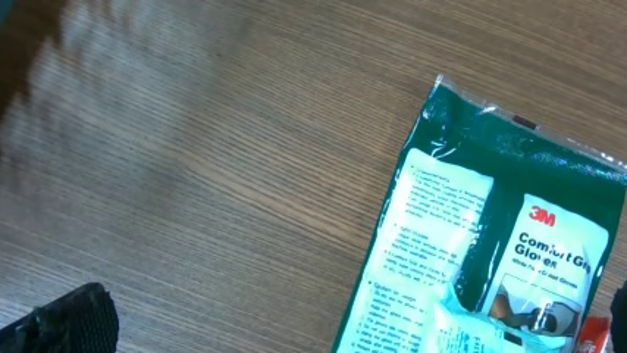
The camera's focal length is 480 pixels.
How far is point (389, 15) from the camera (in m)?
0.301
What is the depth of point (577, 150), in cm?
29.0
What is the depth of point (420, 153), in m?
0.275
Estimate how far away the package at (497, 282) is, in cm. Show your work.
True span ≈ 12.9 cm
Opposite edges: (372, 238), (587, 315)
Span in pixels = sqrt((587 - 372)^2 + (315 - 238)^2) = 228 px
Distance = focal length * true span / span in pixels = 480 * 12.9 / 228 = 27.2 cm
